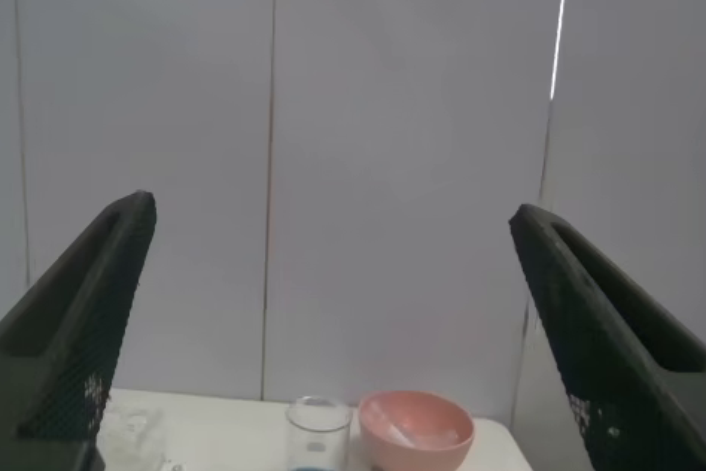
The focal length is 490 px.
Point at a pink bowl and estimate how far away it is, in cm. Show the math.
Pixel: (417, 428)
Opposite edges: (362, 436), (472, 436)
Span in pixels = 472 - 362 = 110 px
Actual span ≈ 14.2 cm
Distance = focal length · actual span / span in pixels = 490 · 14.2 / 110 = 63.3 cm
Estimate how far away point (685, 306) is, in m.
0.702
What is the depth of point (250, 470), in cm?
62.1
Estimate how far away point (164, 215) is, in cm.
76.0
